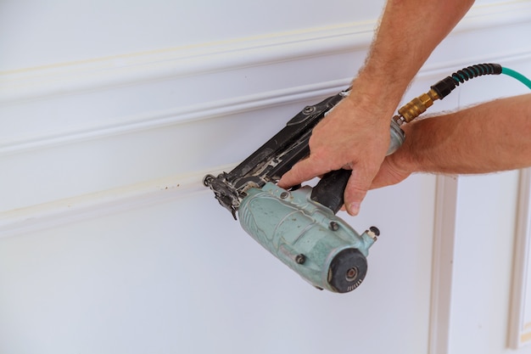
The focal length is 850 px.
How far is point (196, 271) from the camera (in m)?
1.19
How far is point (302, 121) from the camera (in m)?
1.10
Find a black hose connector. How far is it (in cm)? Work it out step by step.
Location: (464, 77)
Edge pixels: (432, 89), (498, 64)
Apparent size = √((498 − 432)² + (89 − 64)²) = 71 px
Actual size ≈ 9.2 cm
Distance from the camera = focal length × actual size ÷ apparent size = 850 × 9.2 ÷ 71 = 110.1 cm
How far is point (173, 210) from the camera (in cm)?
114.5
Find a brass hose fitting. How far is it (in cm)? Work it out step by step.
Location: (416, 107)
Edge pixels: (394, 120), (436, 92)
Apparent size = √((436 − 394)² + (120 − 92)²) = 50 px
Actual size ≈ 6.4 cm
Distance from the camera = focal length × actual size ÷ apparent size = 850 × 6.4 ÷ 50 = 108.8 cm
